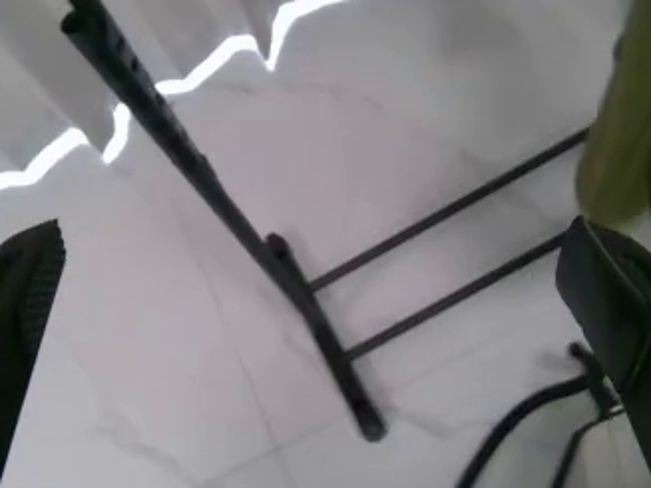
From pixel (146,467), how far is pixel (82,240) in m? 0.489 meters
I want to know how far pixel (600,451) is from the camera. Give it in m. 0.730 meters
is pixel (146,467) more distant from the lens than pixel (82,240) No
